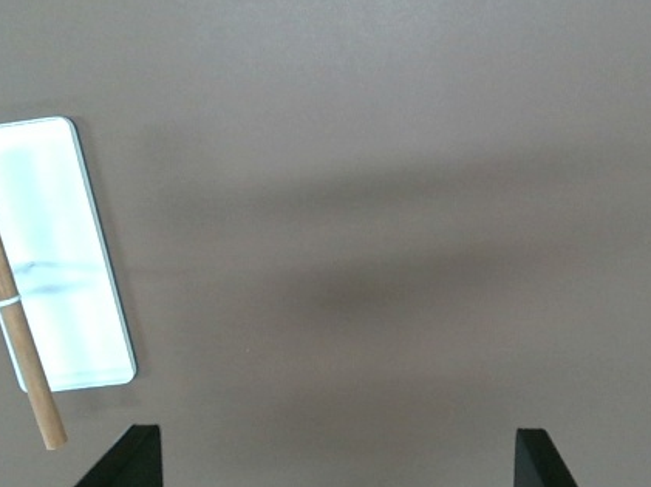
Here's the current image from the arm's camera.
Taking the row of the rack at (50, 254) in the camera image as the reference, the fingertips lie below it.
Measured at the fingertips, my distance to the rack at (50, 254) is 43.6 centimetres.
